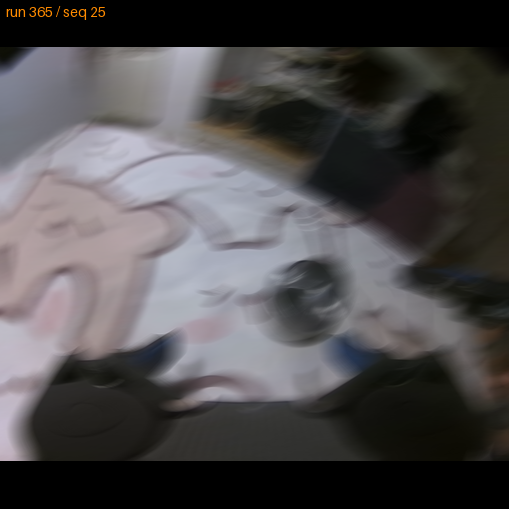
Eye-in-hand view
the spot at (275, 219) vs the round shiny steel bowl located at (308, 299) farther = spot at (275, 219)
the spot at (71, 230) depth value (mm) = 248
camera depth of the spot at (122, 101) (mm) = 1558
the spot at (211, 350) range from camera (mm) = 236
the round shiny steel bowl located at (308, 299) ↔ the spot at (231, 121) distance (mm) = 2003
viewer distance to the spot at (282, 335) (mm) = 273
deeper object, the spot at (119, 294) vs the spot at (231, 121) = spot at (231, 121)
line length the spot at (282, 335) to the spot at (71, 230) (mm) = 310
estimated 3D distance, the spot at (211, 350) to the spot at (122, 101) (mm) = 2568
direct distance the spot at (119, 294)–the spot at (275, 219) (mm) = 263
